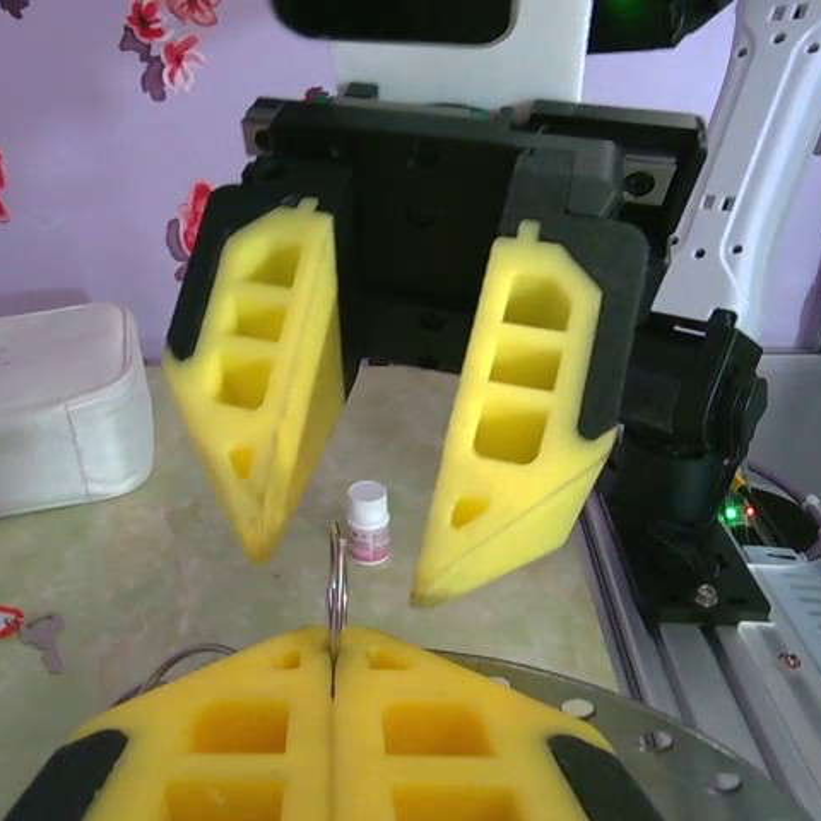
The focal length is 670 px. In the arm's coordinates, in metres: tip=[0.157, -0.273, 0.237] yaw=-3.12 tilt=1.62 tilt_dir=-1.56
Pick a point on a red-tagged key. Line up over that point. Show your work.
Red-tagged key: at (9, 628)
Going straight down, the gripper lands: below the image
Gap right in the image ≈ -0.218 m
Gap up in the image ≈ 0.234 m
Image right, in the arm's axes = (cos(yaw), sin(yaw)) = (cos(-3.12), sin(-3.12)) = (-1.000, -0.022)
Image up, in the arm's axes = (-sin(yaw), cos(yaw)) = (0.022, -1.000)
Move = gap right * image right + gap up * image up = -0.218 * (-1.000, -0.022) + 0.234 * (0.022, -1.000) = (0.223, -0.229) m
Goal = tip + move = (0.157, -0.273) + (0.223, -0.229) = (0.380, -0.502) m
Length of the move = sqrt(0.223^2 + (-0.229)^2) = 0.320 m
Lined up already (within 0.02 m)? 0.320 >= 0.02, so no
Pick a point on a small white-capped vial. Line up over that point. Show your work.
Small white-capped vial: at (368, 522)
Going straight down, the gripper lands: below the image
Gap right in the image ≈ 0.006 m
Gap up in the image ≈ 0.282 m
Image right, in the arm's axes = (cos(yaw), sin(yaw)) = (cos(-3.12), sin(-3.12)) = (-1.000, -0.022)
Image up, in the arm's axes = (-sin(yaw), cos(yaw)) = (0.022, -1.000)
Move = gap right * image right + gap up * image up = 0.006 * (-1.000, -0.022) + 0.282 * (0.022, -1.000) = (0.000, -0.282) m
Goal = tip + move = (0.157, -0.273) + (0.000, -0.282) = (0.157, -0.555) m
Length of the move = sqrt(0.000^2 + (-0.282)^2) = 0.282 m
Lined up already (within 0.02 m)? 0.282 >= 0.02, so no
